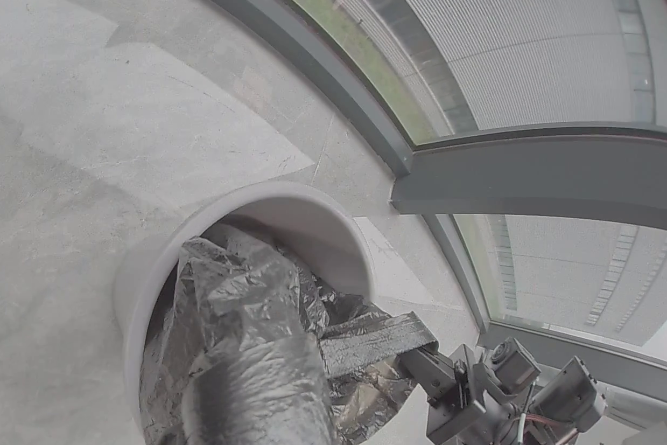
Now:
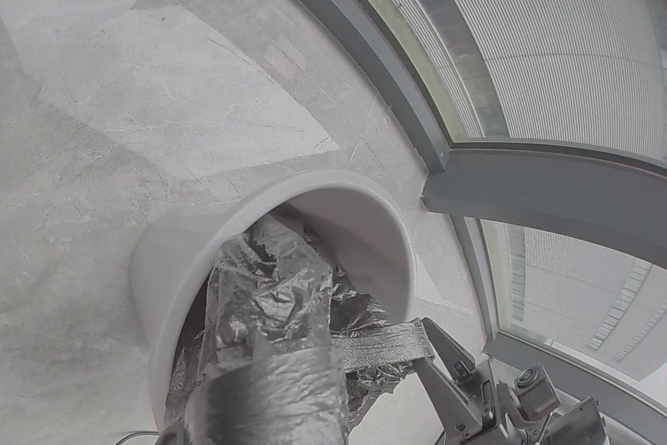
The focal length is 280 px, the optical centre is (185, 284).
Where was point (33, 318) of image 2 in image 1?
[24, 346]
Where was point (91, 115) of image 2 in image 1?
[68, 154]
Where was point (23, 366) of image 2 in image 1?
[17, 394]
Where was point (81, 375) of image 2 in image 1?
[73, 399]
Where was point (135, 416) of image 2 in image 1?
[129, 437]
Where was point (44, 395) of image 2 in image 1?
[39, 422]
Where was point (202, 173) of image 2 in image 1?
[174, 201]
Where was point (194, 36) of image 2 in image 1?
[157, 75]
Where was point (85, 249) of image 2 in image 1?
[69, 278]
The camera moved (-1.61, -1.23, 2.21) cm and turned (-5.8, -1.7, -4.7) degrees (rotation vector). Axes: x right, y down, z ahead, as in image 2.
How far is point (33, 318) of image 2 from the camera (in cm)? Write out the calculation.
Match in image 1: (24, 346)
Lens distortion: too large to triangulate
Depth by eye: about 32.6 cm
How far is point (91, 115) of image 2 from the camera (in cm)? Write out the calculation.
Match in image 1: (68, 154)
Lens distortion: too large to triangulate
Depth by eye: about 28.0 cm
